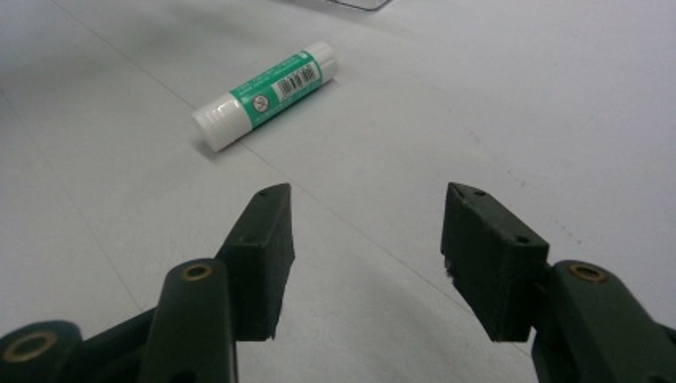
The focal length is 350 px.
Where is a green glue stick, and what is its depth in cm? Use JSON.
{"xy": [228, 117], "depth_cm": 19.5}
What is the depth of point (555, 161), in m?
0.172
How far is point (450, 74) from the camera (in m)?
0.225
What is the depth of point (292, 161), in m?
0.194
